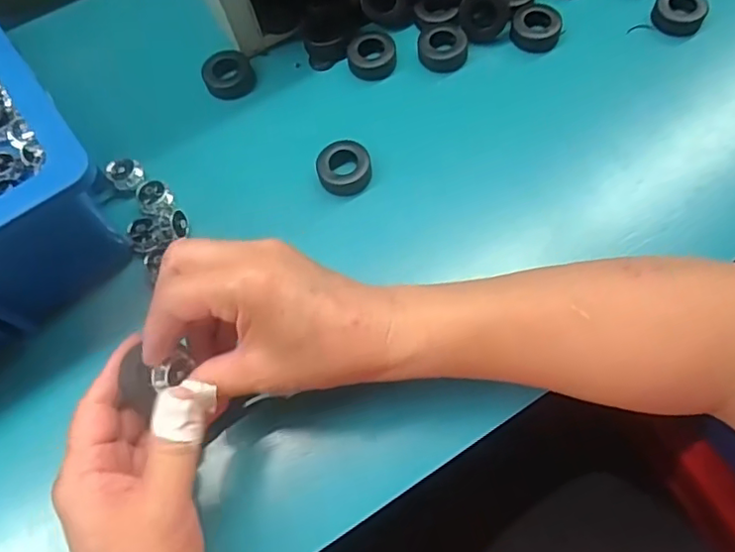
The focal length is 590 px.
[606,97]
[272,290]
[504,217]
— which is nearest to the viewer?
[272,290]

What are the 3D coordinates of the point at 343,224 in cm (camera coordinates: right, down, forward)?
(-1.7, -3.6, 41.3)

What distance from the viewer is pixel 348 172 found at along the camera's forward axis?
1.358ft

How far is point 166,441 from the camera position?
283 millimetres

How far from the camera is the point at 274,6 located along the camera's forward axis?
1.617 feet

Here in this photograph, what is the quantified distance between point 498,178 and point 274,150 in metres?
0.17

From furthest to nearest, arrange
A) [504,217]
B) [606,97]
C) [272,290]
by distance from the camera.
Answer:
1. [606,97]
2. [504,217]
3. [272,290]

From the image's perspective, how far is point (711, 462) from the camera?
0.54m

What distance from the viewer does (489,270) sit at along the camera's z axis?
0.39 metres

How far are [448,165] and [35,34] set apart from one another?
14.31 inches

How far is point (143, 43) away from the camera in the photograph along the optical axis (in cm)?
50.4

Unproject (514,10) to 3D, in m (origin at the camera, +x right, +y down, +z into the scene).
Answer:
(0.120, -0.216, 0.469)

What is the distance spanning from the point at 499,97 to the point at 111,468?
0.37 metres

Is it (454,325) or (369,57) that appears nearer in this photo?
(454,325)

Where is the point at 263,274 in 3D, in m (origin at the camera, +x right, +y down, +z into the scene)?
(-0.049, -0.001, 0.279)

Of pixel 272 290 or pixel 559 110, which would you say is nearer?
pixel 272 290

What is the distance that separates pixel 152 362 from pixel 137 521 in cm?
7.5

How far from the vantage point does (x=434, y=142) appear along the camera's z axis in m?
0.44

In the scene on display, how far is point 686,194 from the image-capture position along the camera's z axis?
0.40 m

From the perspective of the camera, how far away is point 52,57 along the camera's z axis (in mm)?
483

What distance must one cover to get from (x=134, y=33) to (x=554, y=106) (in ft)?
1.18

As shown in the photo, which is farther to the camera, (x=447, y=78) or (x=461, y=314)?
(x=447, y=78)

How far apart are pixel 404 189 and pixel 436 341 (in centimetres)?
16.1
